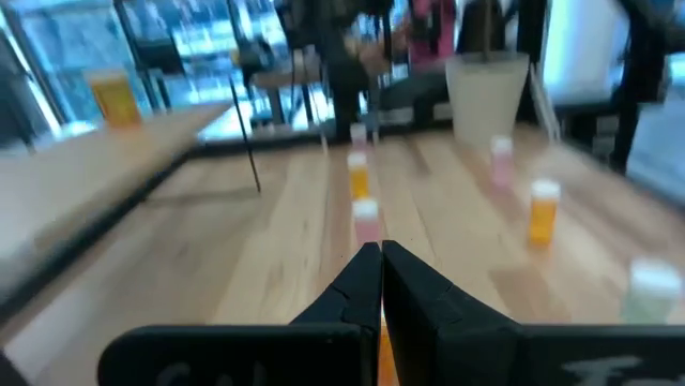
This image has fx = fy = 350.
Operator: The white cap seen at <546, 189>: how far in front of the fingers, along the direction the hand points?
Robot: 225 mm.
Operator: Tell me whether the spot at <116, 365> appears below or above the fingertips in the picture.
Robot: Below.
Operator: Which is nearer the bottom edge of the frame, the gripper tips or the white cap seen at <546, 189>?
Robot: The gripper tips.
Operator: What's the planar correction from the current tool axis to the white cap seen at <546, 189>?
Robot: 186 mm to the right / 54 mm down.
